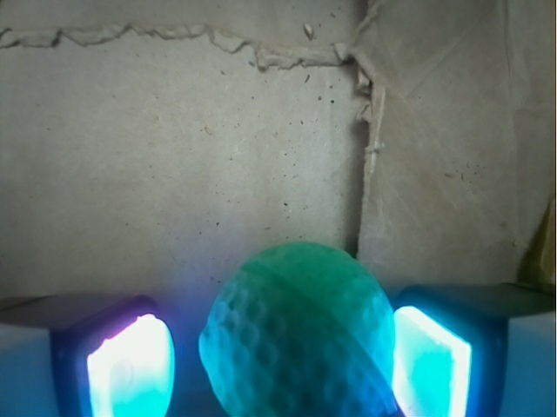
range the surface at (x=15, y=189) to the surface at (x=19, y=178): 0.3 cm
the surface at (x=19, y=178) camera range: 6.1 cm
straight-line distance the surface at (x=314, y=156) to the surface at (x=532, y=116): 6.8 cm
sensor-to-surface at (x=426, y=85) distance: 7.6 cm
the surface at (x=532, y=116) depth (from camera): 7.7 cm
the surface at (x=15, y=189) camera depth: 6.1 cm
